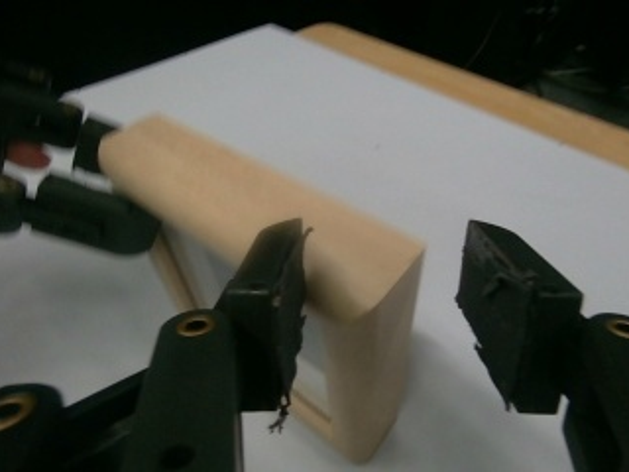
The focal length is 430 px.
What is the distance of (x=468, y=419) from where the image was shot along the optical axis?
7.67 inches

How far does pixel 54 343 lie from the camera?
241 millimetres

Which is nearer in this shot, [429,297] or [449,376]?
[449,376]

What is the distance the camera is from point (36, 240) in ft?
0.981

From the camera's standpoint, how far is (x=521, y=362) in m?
0.071

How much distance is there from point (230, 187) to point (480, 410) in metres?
0.155

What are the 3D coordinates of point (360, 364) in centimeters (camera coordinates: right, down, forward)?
(1.4, 3.7, 12.4)

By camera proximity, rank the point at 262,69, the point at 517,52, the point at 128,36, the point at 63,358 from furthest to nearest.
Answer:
the point at 517,52
the point at 128,36
the point at 262,69
the point at 63,358

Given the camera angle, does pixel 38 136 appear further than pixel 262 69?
No

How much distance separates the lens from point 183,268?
0.595 feet

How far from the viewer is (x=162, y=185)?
0.464ft

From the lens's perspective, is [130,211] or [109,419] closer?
[109,419]

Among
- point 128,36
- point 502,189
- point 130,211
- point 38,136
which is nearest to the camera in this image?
point 130,211

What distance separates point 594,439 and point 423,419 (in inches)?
5.87

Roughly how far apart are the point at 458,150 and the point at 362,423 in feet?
0.843

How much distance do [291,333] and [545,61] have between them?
206.8cm

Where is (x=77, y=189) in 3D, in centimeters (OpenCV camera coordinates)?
(-7.9, -1.6, 14.8)

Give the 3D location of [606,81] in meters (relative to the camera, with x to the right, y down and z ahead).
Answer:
(1.112, -0.589, 1.548)

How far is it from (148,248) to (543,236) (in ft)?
0.784

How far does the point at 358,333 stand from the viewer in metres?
0.110

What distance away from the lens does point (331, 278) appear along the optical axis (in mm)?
100

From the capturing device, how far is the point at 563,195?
299 millimetres

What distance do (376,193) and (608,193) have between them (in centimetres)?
17.0
